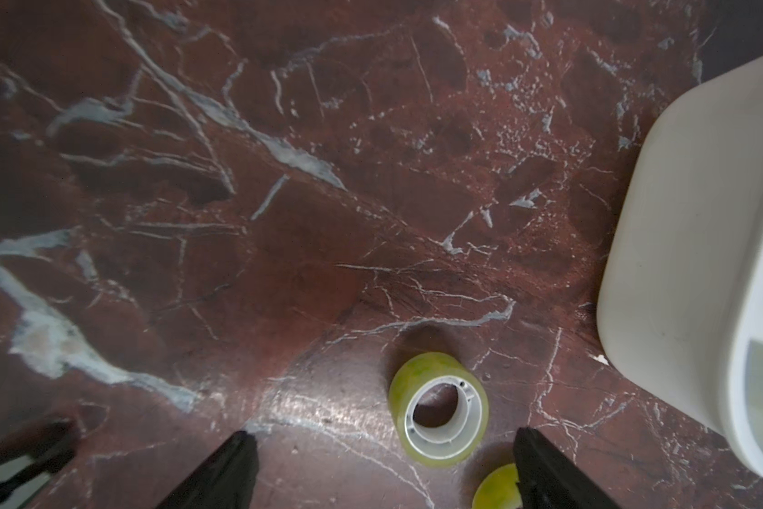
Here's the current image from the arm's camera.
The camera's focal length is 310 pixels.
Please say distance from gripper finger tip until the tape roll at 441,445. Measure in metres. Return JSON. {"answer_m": 0.055}
